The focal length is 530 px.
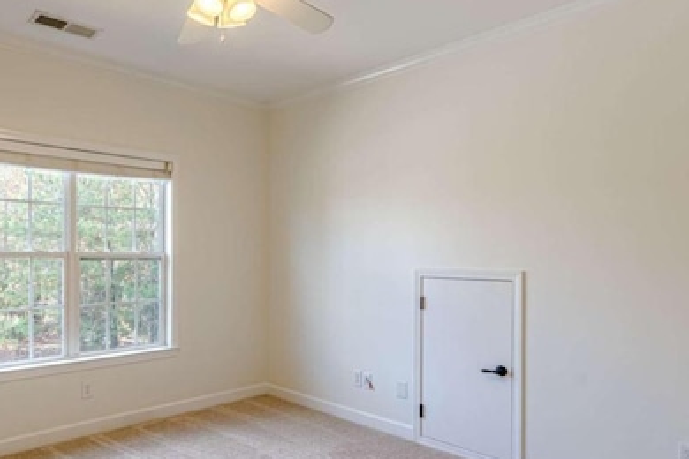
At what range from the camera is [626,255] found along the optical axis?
3159 mm

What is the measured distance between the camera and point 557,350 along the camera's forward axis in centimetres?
336

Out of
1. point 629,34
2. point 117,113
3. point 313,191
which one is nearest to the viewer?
point 629,34

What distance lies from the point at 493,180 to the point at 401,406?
1764 millimetres

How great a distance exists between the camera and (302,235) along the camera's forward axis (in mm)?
4826

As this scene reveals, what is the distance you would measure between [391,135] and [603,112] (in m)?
1.44

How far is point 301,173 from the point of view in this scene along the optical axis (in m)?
4.85

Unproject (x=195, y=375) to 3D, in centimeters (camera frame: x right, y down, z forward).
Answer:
(-130, 127, 441)

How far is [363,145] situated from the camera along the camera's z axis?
439 cm

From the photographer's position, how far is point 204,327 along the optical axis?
451 cm

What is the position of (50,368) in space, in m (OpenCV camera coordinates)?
(-2.09, 0.98, 3.46)

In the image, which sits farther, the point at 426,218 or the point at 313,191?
the point at 313,191

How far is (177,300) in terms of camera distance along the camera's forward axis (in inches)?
169

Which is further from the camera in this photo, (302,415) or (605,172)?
(302,415)

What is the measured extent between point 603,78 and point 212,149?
9.62ft

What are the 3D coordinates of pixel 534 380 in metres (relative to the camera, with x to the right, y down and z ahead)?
(1.14, 0.94, 3.43)

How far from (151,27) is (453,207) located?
234cm

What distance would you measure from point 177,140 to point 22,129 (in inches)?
49.6

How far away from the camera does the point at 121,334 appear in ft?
13.1

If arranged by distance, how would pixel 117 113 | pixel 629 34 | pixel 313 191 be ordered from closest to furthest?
1. pixel 629 34
2. pixel 117 113
3. pixel 313 191

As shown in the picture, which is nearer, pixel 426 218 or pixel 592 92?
pixel 592 92

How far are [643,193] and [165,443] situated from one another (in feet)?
11.0

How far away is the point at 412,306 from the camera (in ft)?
13.2
